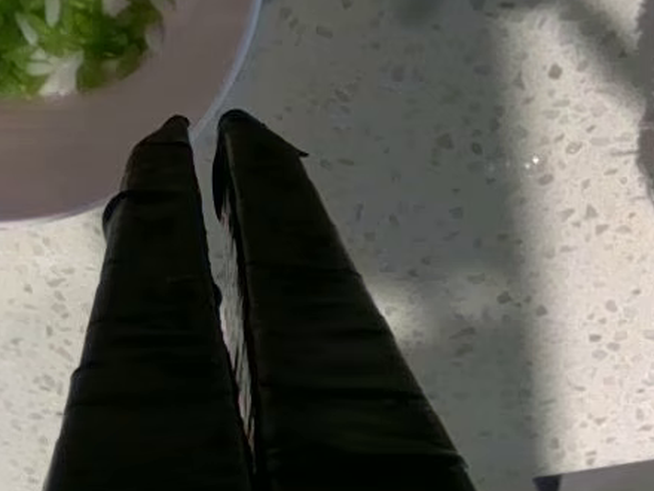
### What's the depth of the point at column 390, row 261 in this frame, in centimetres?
23.6 centimetres

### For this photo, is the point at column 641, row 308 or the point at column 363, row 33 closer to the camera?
the point at column 363, row 33

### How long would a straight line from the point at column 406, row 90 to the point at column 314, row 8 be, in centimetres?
2.7 centimetres

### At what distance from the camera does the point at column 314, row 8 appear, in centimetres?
20.1 centimetres

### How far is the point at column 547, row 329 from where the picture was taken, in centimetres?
24.5 centimetres

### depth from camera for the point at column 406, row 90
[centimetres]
21.0 centimetres

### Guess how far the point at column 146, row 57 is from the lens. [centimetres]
20.0 centimetres

